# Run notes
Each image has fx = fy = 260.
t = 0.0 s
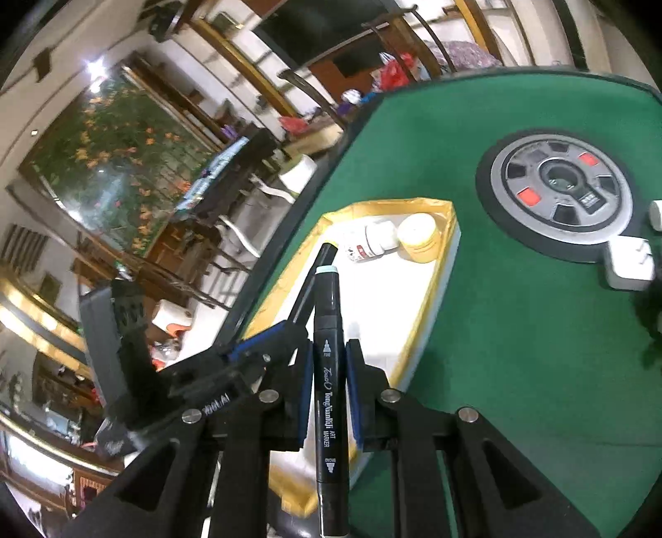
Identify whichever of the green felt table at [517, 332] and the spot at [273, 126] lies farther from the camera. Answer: spot at [273, 126]
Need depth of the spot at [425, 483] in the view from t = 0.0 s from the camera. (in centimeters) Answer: 4.1
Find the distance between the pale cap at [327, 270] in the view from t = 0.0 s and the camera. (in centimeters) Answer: 13.7
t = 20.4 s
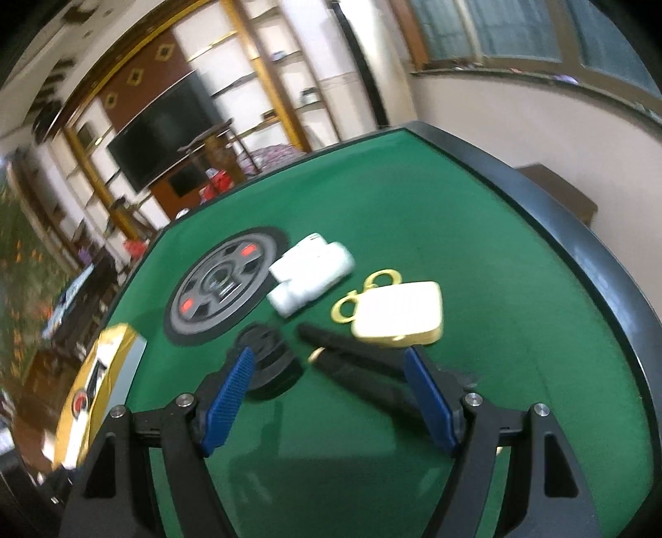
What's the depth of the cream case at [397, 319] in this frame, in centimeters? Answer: 17.0
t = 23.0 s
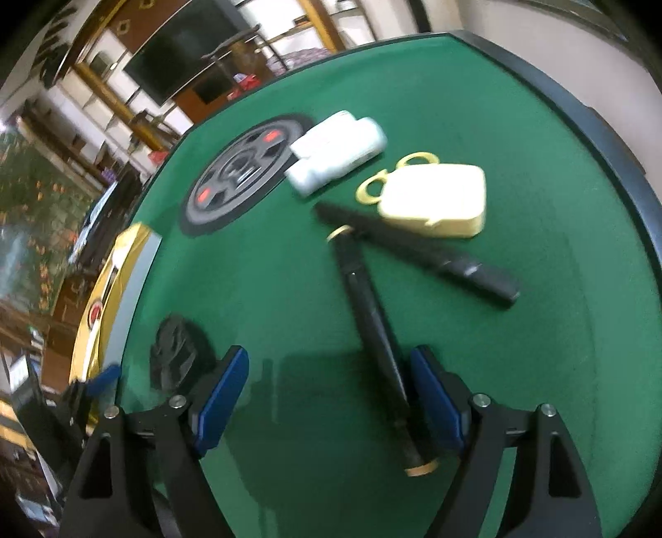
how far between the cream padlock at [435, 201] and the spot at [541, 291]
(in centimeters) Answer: 7.2
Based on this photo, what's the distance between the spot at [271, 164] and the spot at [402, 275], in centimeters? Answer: 18.9
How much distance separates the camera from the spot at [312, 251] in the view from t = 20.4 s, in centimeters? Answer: 24.9
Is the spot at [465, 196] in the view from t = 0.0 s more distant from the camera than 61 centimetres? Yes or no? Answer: no
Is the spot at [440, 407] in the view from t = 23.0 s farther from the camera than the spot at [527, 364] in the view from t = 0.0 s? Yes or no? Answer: no
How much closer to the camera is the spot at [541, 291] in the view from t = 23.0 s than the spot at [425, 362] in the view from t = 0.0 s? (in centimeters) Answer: 9.9
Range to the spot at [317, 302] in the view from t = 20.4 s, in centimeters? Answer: 24.0
